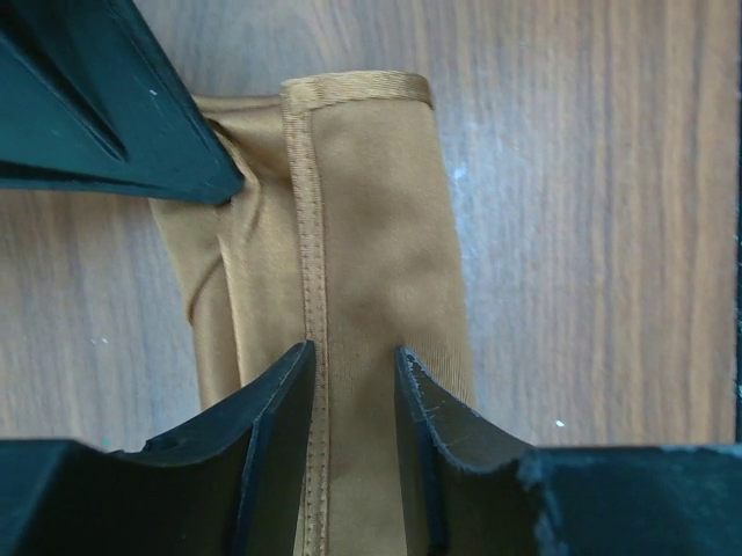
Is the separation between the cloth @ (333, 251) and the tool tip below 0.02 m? no
